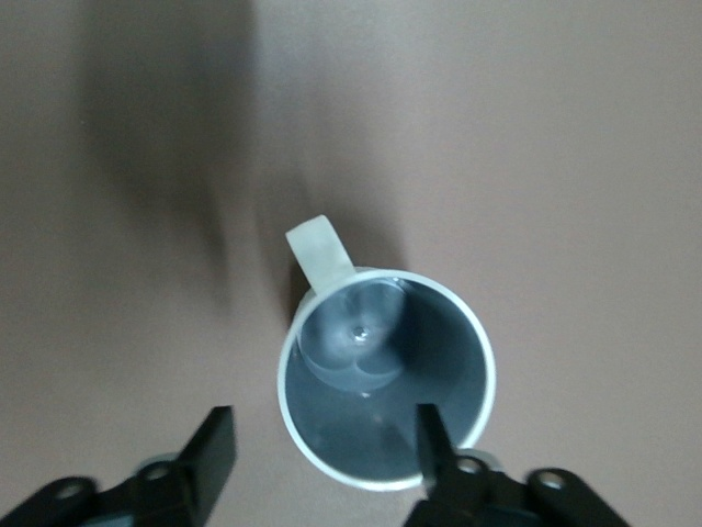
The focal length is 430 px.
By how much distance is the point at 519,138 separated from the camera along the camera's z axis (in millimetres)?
248

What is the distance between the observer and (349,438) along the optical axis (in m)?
0.187

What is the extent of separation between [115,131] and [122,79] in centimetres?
2.8

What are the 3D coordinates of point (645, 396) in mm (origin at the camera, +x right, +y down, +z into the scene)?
(184, 83, 265)

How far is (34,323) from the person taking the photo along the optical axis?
23.0cm

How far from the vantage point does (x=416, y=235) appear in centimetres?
24.6

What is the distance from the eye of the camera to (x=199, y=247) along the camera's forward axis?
237 millimetres

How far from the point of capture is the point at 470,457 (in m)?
0.113

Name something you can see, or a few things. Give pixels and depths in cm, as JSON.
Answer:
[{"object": "cup", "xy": [385, 374], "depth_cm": 23.5}]

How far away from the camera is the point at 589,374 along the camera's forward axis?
26.0 cm

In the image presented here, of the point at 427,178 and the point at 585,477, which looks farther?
the point at 585,477

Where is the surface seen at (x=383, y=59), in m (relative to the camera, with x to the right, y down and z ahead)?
(0.017, -0.116, 0.239)

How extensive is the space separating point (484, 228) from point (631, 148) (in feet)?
0.338

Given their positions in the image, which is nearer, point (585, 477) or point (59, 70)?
point (59, 70)

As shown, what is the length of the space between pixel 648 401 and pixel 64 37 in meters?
0.400

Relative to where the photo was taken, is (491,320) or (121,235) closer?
(121,235)

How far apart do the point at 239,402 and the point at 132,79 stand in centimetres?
18.9

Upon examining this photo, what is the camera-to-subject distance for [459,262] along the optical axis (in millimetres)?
250
